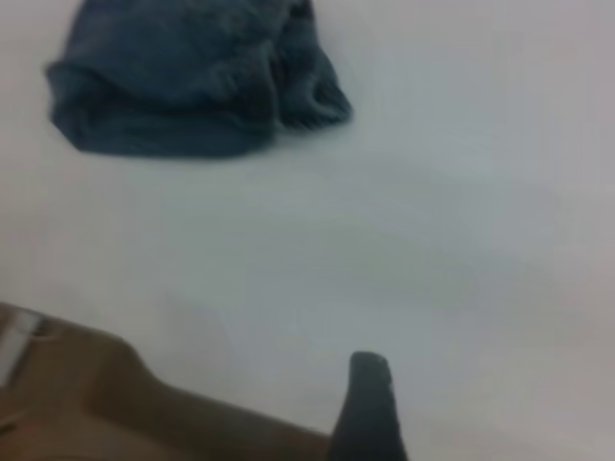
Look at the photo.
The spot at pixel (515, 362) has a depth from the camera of 446 mm.
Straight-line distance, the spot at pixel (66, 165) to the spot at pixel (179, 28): 172 mm.
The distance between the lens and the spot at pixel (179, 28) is 576 mm.
